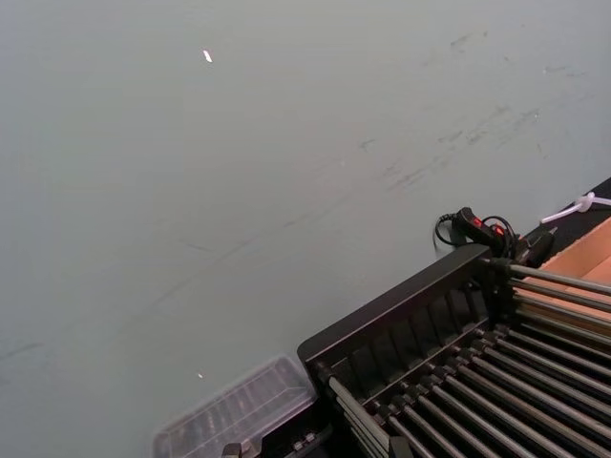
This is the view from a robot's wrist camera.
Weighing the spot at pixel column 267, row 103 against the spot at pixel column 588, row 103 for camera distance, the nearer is the spot at pixel column 267, row 103.
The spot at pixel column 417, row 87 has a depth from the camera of 0.45 meters.
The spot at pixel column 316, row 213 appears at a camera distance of 0.44 meters.
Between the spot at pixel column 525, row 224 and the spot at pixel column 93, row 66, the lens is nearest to the spot at pixel column 93, row 66.
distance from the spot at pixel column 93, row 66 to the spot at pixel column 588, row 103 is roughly 0.66 meters
